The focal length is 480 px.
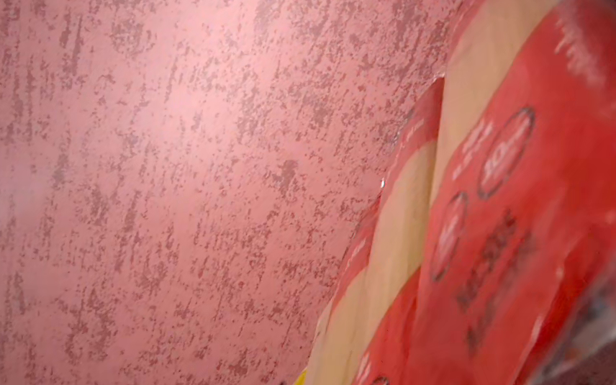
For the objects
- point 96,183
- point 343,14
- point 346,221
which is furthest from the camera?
point 96,183

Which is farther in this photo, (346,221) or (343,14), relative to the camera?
(346,221)

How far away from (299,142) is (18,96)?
0.286m

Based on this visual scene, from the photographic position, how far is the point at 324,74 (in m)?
0.466

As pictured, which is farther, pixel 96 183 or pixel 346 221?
pixel 96 183

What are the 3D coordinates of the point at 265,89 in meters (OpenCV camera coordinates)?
(-0.037, -0.095, 0.489)

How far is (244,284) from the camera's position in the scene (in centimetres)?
61.4

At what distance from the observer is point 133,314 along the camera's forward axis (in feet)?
2.228

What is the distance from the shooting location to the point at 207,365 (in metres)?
0.698

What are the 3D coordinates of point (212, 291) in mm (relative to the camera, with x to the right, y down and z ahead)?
(-103, 107, 631)

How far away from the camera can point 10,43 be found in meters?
0.537

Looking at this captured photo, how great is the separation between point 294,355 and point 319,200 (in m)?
0.220

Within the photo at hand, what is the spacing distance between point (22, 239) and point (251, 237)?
0.896 feet

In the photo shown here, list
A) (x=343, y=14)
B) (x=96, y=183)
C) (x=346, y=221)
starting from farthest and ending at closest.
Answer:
(x=96, y=183) > (x=346, y=221) > (x=343, y=14)

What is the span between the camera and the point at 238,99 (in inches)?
19.74

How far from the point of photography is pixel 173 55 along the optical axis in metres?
0.498

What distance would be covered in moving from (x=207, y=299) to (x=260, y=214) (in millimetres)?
140

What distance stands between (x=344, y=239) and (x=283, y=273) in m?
0.088

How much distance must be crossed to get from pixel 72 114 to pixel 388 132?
32.3 centimetres

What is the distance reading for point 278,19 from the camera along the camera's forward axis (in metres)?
0.454

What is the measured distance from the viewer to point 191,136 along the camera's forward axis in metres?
0.535

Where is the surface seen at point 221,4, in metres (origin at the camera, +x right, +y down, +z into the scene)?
(-0.075, -0.163, 0.462)
